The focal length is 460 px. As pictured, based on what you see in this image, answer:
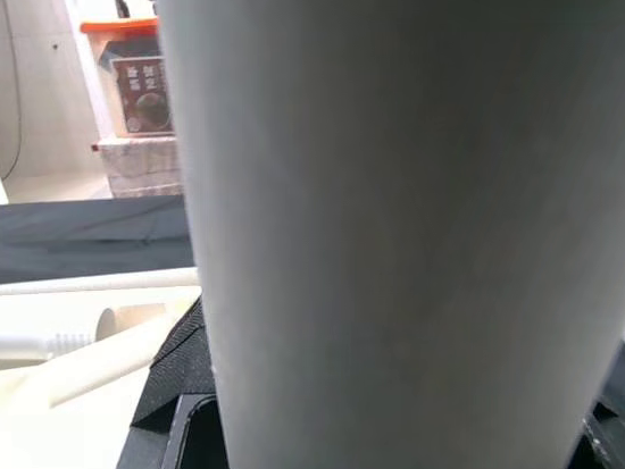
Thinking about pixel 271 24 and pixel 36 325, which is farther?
pixel 36 325

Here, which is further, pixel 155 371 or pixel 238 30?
pixel 155 371

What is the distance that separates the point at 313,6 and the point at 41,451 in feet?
1.014

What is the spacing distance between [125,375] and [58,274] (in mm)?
208

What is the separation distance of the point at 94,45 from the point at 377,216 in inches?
47.21

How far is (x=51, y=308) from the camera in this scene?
33.1cm

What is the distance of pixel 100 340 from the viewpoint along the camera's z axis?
1.062ft

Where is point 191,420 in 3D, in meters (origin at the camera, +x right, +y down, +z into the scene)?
(-0.017, 0.026, 0.063)

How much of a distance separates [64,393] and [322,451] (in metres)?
0.306

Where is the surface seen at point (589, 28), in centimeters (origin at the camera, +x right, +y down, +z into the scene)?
(2.1, -1.6, 3.4)

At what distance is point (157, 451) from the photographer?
0.060 meters

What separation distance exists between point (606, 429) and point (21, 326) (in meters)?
0.350

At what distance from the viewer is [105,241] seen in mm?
546

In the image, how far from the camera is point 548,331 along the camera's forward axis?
47mm

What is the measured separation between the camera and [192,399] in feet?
0.212

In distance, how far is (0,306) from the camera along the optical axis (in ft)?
1.132

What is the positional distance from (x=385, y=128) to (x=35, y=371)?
33.5cm

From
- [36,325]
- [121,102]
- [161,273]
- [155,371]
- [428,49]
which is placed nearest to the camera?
[428,49]

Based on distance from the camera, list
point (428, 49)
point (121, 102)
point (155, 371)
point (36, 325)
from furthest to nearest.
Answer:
point (121, 102), point (36, 325), point (155, 371), point (428, 49)

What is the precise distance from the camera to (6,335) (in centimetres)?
30.8

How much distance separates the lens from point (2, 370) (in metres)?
0.295

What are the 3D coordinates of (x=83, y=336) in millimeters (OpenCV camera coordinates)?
(-161, 72, 317)
